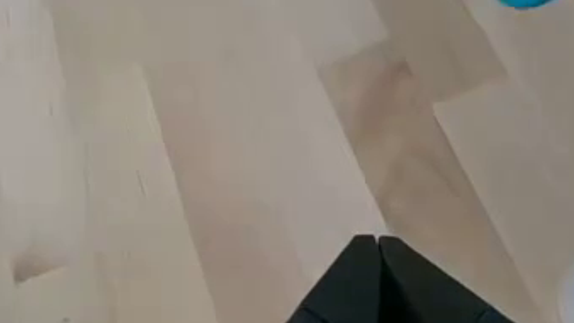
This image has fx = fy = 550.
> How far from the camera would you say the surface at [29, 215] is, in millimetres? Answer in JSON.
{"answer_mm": 302}
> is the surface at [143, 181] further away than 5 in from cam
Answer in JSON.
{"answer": true}
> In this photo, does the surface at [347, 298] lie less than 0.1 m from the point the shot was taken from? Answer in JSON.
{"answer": true}
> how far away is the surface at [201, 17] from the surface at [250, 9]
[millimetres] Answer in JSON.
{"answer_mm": 30}
